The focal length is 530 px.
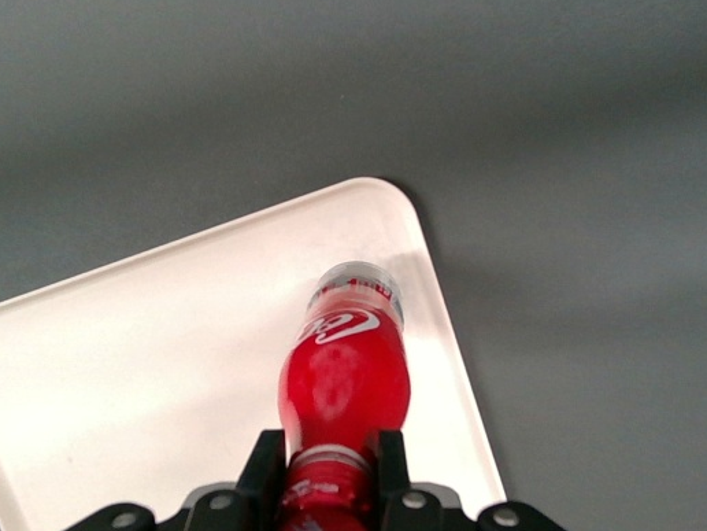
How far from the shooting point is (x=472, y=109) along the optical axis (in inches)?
13.10

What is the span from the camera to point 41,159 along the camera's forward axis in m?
0.37

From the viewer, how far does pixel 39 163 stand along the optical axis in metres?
0.37

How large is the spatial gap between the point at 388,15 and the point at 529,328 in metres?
0.22

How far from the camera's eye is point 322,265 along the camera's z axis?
355mm

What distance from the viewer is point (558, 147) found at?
12.99 inches

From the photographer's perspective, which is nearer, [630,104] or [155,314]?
[630,104]

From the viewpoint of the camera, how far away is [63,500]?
40.4 centimetres

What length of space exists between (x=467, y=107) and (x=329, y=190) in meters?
0.10

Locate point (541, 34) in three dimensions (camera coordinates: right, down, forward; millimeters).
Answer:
(115, -140, 322)

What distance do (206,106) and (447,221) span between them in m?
0.18

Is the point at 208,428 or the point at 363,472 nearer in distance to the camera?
the point at 363,472

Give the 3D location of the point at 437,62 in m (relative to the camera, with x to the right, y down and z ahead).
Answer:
(0.053, -0.127, 0.331)

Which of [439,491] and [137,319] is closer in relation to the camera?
[439,491]

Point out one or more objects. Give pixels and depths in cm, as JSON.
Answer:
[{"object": "cream-white tray", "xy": [118, 376], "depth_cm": 38.4}, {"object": "coke bottle", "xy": [343, 386], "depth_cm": 16.5}]

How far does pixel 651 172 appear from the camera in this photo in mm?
325

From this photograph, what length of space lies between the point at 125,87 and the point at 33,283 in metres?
0.16

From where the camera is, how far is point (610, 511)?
35.7 centimetres
